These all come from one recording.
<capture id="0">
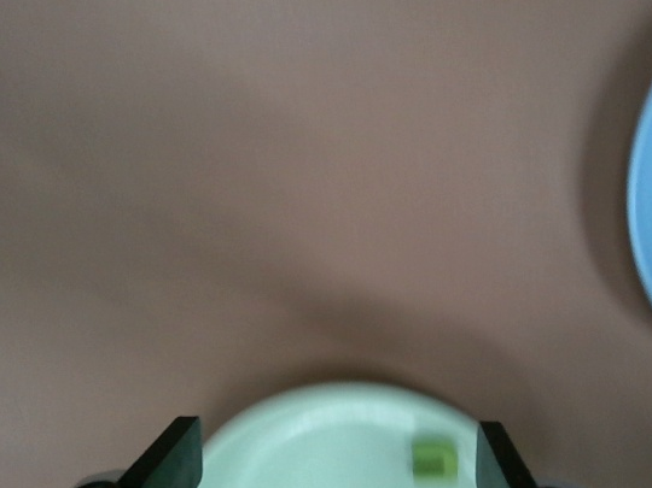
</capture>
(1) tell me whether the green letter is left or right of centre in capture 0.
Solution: right
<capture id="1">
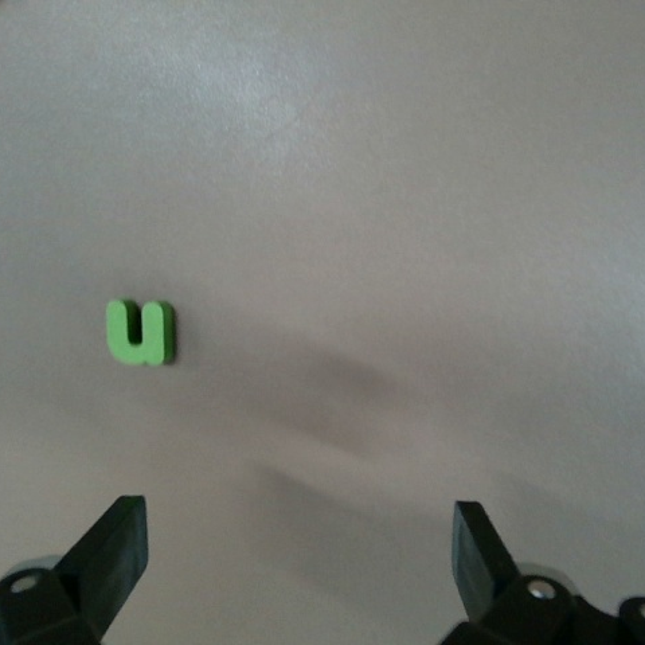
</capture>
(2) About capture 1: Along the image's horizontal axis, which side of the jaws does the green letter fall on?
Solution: left
